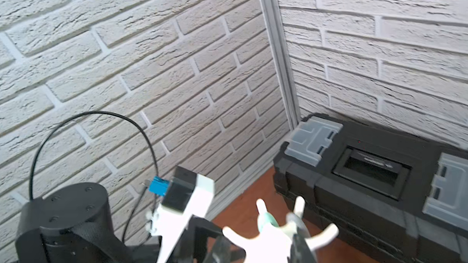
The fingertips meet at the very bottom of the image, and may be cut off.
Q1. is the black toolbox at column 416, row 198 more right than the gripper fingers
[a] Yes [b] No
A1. a

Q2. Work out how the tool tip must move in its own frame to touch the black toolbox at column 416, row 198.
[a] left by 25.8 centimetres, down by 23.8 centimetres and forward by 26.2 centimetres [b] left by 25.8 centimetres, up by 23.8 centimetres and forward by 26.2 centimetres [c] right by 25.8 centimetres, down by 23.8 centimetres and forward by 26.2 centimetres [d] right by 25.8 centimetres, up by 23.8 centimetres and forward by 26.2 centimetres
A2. c

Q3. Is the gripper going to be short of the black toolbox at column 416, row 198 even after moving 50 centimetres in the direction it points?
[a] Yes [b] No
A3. b

